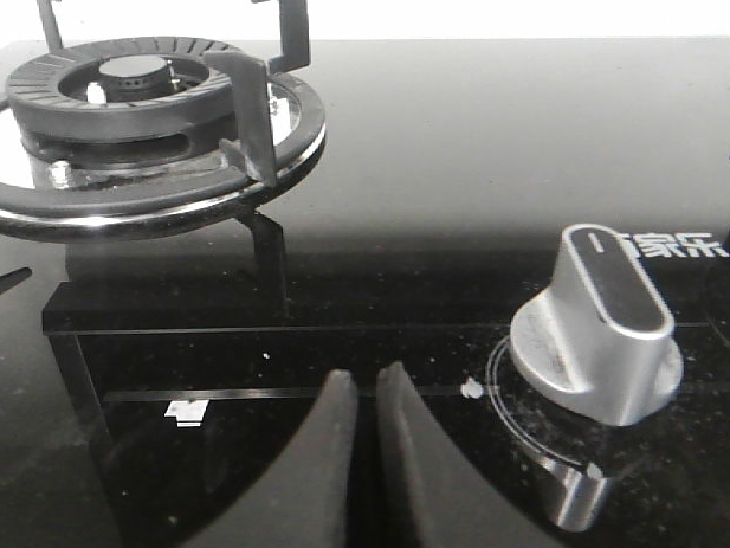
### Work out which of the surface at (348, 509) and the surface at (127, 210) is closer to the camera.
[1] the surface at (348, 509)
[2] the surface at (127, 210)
1

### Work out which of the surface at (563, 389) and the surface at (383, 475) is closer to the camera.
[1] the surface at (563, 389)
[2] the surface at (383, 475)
2

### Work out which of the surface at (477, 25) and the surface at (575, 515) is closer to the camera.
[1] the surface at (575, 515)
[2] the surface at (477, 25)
1

